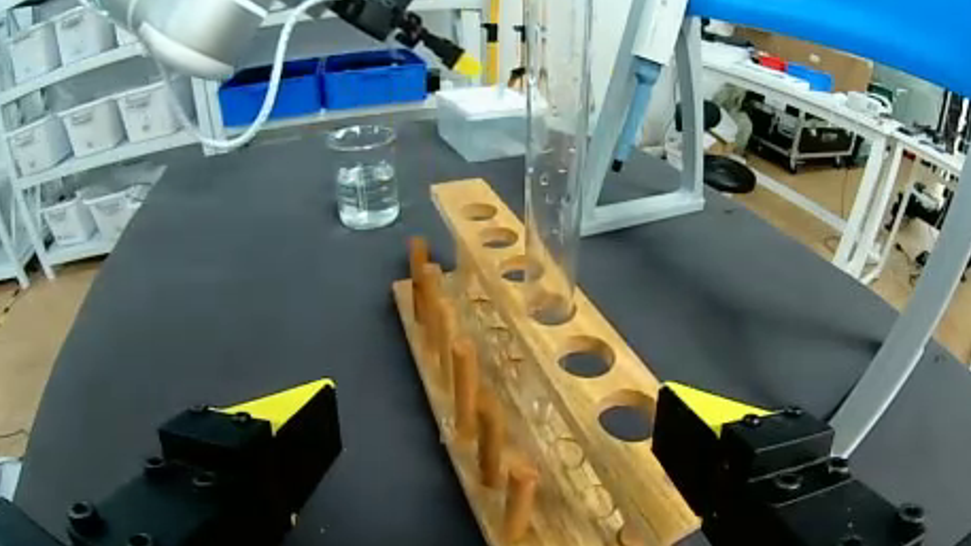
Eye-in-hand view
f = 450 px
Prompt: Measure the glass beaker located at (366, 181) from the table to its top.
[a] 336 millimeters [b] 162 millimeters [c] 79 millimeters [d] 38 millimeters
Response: [c]

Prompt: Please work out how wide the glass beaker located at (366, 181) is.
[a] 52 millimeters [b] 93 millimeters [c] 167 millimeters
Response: [a]

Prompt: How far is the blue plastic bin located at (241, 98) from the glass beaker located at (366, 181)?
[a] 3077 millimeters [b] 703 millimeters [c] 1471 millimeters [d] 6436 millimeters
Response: [c]

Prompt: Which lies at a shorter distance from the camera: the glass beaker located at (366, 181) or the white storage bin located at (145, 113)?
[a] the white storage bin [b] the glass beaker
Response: [b]

